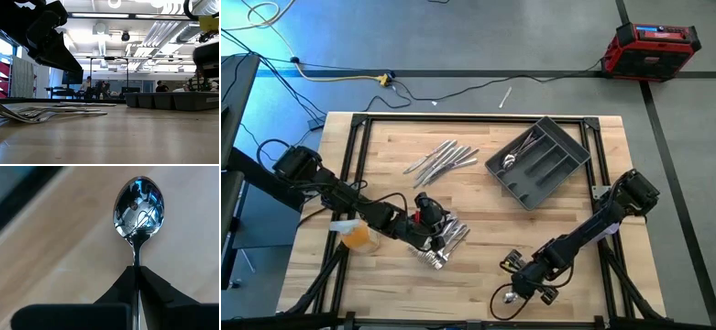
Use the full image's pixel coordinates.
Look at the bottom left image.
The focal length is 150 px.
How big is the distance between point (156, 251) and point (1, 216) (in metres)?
0.117

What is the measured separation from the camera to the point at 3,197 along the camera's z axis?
118 millimetres

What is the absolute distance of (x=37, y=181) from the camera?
115 mm

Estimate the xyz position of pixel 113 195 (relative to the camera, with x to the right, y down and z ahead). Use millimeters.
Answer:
(3, -38, 109)

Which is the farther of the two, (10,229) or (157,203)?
(10,229)

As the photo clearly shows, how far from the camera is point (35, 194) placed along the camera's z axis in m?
0.115

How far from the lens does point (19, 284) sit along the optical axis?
116 mm

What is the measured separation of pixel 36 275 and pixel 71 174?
0.080m

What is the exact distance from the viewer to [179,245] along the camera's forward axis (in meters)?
0.102

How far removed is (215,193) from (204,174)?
0.054ft

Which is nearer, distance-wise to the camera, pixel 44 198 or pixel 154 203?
pixel 154 203

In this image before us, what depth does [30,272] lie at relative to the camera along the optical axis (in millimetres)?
115

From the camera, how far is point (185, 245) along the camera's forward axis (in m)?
0.102

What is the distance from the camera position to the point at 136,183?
0.289 feet

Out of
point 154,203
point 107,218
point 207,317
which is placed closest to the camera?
point 207,317

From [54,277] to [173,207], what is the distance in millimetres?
101

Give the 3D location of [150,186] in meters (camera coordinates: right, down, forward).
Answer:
(0.025, -0.038, 0.088)
